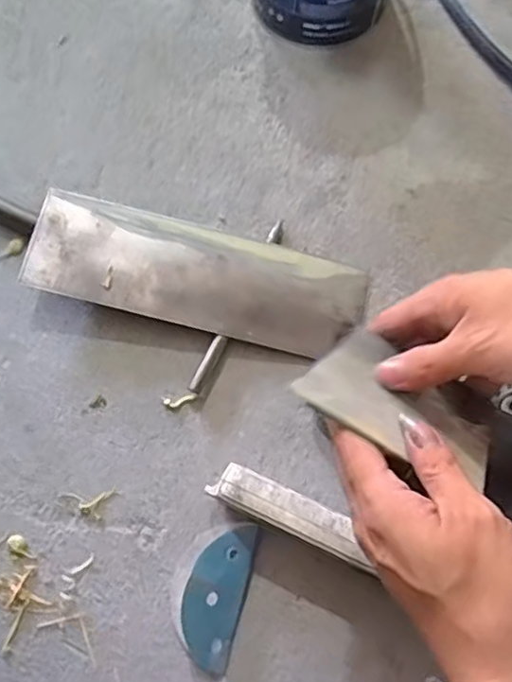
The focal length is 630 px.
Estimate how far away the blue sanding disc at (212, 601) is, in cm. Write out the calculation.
Endpoints: (245, 522), (203, 676)
True size ≈ 13.1 cm
Size in pixels = sqrt((245 - 203)^2 + (676 - 522)^2) = 160 px
Depth = focal length * true size / size in pixels = 630 * 13.1 / 160 = 51.6 cm
